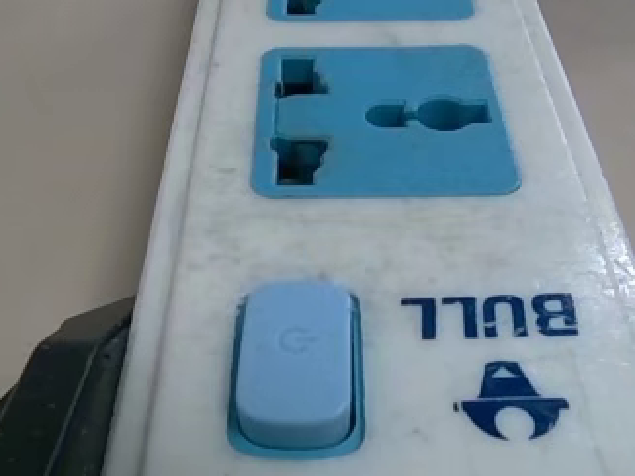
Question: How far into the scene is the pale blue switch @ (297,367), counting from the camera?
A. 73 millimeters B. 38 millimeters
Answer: A.

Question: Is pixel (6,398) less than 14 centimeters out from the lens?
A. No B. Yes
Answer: B.

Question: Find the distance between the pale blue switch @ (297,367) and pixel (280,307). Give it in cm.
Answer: 0.8 centimeters.

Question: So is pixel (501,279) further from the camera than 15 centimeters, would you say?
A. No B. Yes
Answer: A.

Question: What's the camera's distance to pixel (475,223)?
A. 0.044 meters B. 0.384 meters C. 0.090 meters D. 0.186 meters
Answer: C.

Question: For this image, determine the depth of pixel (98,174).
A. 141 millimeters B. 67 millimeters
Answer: A.

